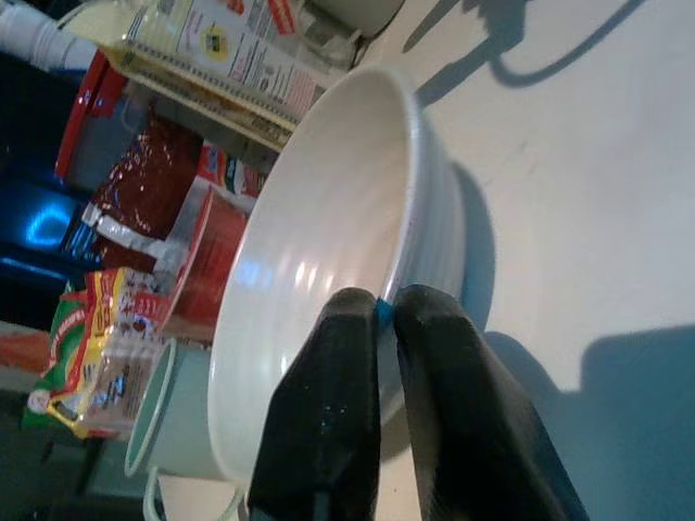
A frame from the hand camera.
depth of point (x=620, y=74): 14 centimeters
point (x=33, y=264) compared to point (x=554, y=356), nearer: point (x=554, y=356)
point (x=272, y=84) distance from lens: 37 centimeters
